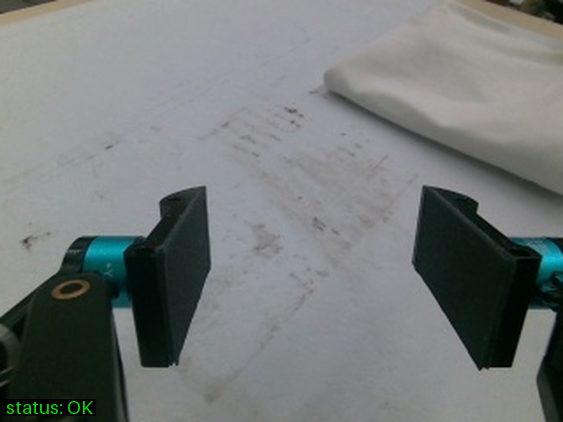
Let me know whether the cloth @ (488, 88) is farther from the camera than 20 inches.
no
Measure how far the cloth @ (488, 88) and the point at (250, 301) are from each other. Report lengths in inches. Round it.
Around 10 inches, point to point.
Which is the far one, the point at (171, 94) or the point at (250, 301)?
The farther one is the point at (171, 94).
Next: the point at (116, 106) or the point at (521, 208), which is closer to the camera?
Should be the point at (521, 208).
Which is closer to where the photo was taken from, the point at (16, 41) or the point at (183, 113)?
The point at (183, 113), it seems.
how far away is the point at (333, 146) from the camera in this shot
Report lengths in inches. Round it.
The point at (333, 146) sits about 10 inches away.
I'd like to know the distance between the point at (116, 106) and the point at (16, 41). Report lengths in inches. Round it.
Estimated: 5 inches.
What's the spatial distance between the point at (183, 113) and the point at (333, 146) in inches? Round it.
It's about 4 inches.
